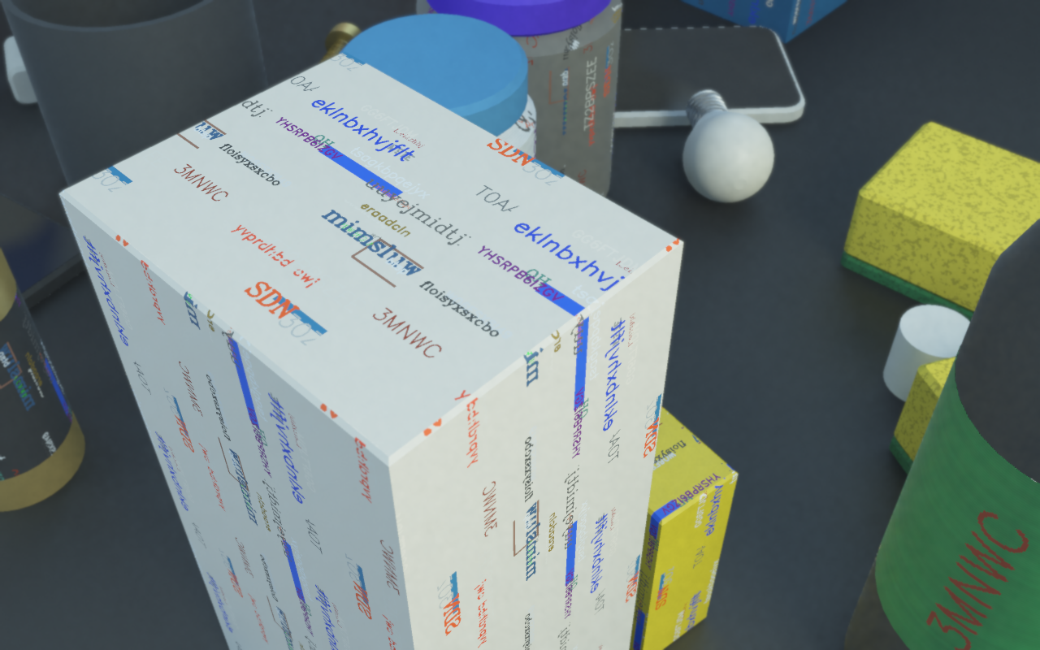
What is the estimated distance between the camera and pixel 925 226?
39.5cm

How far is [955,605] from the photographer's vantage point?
249 mm

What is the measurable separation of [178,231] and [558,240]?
6.5 cm

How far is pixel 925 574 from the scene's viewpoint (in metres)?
0.254

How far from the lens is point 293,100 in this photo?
0.215 meters

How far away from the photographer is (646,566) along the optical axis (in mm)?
278

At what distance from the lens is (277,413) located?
0.174 m

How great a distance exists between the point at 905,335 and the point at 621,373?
0.679 feet

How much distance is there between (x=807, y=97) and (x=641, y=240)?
1.187 feet

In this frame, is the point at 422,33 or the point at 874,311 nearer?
the point at 422,33

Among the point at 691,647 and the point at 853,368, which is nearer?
the point at 691,647

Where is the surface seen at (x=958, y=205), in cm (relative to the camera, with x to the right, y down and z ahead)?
(15.9, -4.3, 39.8)

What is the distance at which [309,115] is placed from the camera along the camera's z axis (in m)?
0.211

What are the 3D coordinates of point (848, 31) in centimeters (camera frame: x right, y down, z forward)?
(16.7, -15.0, 55.9)

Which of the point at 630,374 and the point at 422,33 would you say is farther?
the point at 422,33

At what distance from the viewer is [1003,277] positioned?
8.42 inches

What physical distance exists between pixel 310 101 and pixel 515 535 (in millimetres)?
93
